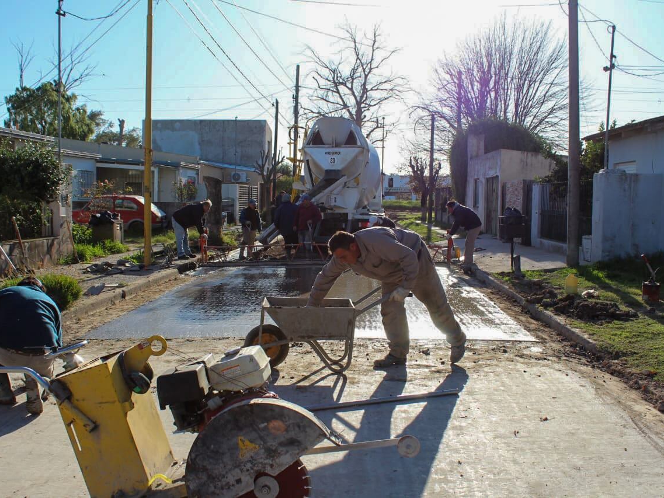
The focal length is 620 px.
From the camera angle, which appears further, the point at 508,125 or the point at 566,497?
the point at 508,125

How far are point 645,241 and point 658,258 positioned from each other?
712mm

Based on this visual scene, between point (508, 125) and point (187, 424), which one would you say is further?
point (508, 125)

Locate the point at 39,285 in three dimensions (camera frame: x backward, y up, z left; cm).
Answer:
(-513, -30, 243)

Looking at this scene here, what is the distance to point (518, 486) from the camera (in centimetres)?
368

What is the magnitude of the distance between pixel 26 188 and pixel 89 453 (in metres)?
12.7

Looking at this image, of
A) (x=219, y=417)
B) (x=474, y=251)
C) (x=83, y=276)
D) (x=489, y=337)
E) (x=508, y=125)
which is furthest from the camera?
(x=508, y=125)

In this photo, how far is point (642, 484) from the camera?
370cm

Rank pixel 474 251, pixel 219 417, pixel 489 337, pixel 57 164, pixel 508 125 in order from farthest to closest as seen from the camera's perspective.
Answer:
pixel 508 125, pixel 474 251, pixel 57 164, pixel 489 337, pixel 219 417

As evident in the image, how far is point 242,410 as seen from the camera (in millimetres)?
3069

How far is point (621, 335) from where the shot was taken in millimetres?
7188

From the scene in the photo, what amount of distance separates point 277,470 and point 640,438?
2834mm

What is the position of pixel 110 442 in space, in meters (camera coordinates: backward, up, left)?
(-3.11, -0.97, 1.11)

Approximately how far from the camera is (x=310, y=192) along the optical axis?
1779 cm

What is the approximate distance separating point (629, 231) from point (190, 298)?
881 cm

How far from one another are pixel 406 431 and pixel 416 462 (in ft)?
1.68

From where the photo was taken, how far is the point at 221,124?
53391mm

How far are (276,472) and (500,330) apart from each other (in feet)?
18.0

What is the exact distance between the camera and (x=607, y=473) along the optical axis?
3856 mm

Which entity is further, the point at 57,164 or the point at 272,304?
the point at 57,164

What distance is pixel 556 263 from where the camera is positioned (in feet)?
45.8

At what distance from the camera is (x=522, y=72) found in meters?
41.4

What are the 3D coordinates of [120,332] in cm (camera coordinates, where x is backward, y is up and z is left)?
(-805, -108, 275)
